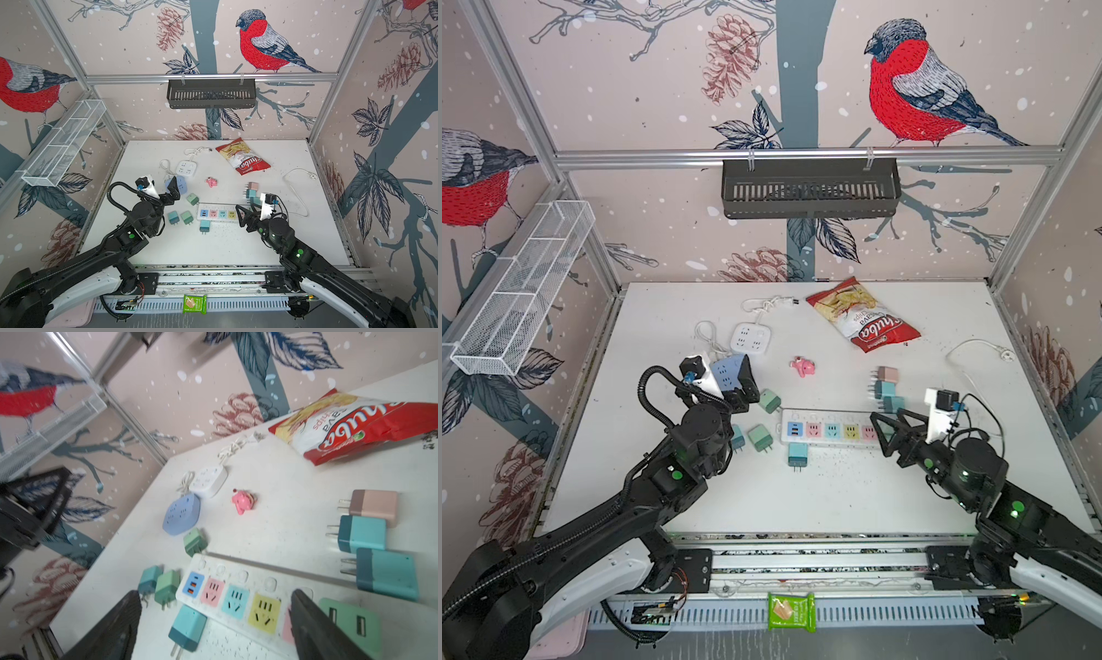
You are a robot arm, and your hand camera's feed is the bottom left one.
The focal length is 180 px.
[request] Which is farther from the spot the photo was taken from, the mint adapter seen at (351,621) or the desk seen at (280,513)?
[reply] The desk.
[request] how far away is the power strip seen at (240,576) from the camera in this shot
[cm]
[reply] 26.7 centimetres.
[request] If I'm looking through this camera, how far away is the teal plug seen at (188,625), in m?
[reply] 0.268 metres.
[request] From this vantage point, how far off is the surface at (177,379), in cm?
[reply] 63.3 centimetres.
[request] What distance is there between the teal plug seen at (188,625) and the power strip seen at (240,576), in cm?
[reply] 10.0 centimetres.
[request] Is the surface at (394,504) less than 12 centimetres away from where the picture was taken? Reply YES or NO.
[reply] NO.
